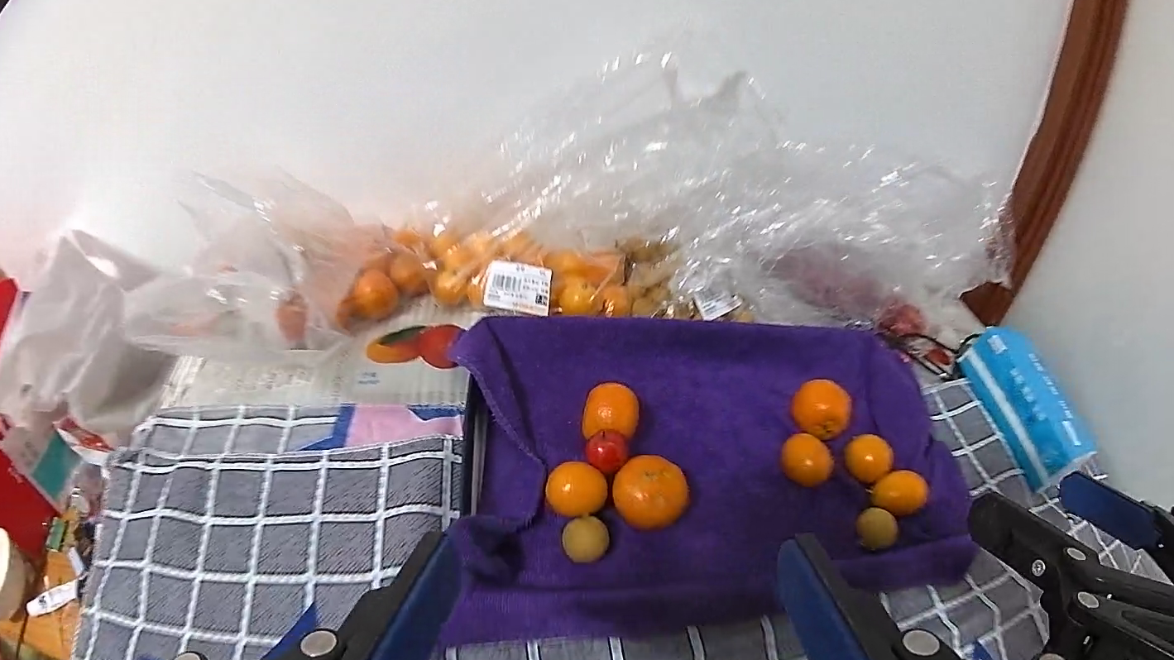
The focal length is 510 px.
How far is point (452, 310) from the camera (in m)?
0.41
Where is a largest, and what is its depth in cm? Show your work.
Pixel: (649, 492)
Endpoints: (623, 467), (678, 519)
Size in pixels = sqrt((678 - 623)^2 + (519 - 467)^2) = 76 px
Real size ≈ 4.2 cm
Depth = focal length * real size / size in pixels = 510 * 4.2 / 76 = 28.2 cm
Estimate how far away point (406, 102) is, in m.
0.35
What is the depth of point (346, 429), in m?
0.30
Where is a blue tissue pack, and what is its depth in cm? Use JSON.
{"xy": [1025, 404], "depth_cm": 35.0}
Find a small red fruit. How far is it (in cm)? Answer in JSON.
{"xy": [606, 451], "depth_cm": 28.1}
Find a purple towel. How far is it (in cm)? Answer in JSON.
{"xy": [711, 362], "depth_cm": 38.2}
